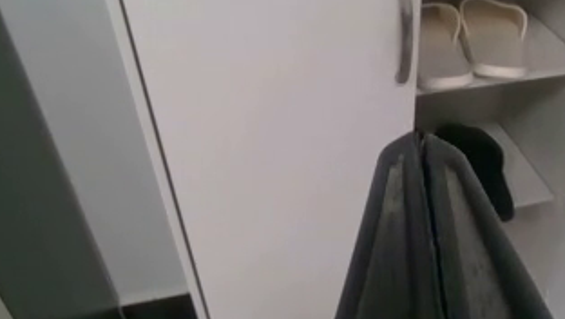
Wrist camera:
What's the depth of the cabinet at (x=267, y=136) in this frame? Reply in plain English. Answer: 59.3 cm from the camera.
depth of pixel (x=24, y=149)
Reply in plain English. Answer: Close to 77.7 cm.
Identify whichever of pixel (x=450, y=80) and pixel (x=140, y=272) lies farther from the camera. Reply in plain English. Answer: The farther one is pixel (x=140, y=272).
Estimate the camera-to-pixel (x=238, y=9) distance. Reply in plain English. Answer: The camera is 51.4 cm from pixel (x=238, y=9).
